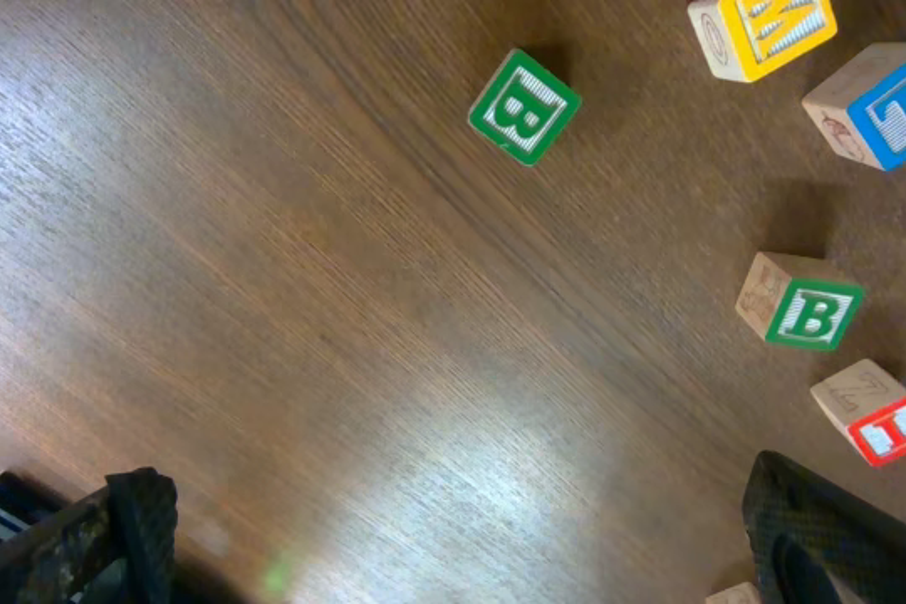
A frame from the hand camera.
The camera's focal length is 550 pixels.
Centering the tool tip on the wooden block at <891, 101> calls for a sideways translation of 15 centimeters right.
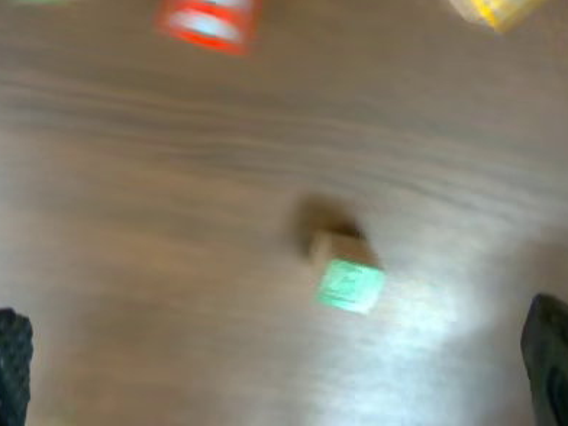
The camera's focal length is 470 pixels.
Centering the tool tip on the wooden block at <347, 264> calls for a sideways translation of 5 centimeters right.
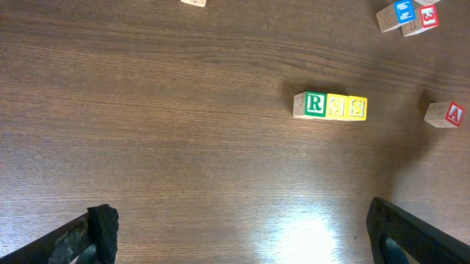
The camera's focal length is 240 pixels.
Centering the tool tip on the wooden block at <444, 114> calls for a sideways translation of 31 centimeters right.
